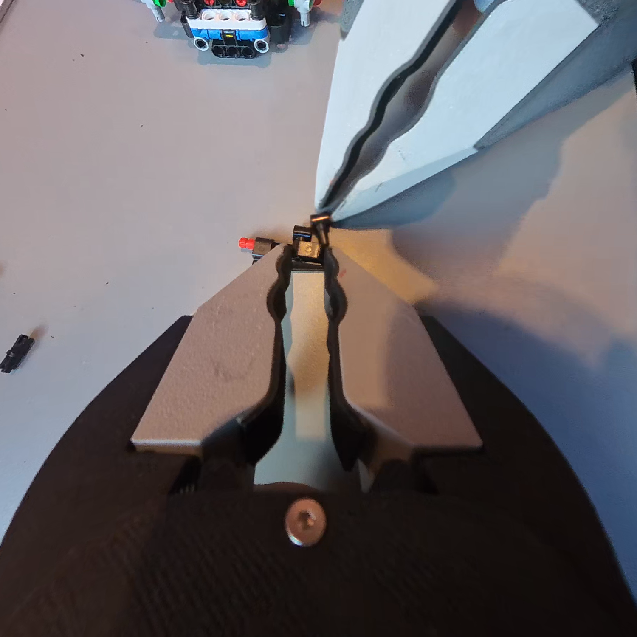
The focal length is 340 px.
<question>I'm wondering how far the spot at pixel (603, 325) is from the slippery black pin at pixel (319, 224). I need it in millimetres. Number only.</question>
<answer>127</answer>
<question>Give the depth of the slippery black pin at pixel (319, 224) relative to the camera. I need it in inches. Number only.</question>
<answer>5.9</answer>
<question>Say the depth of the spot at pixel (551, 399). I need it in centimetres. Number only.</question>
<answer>14.4</answer>
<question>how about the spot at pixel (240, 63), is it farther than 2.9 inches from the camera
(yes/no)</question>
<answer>yes</answer>
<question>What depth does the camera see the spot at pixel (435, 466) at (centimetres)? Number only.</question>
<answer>6.4</answer>
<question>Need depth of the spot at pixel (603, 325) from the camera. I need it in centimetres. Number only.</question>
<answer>14.8</answer>
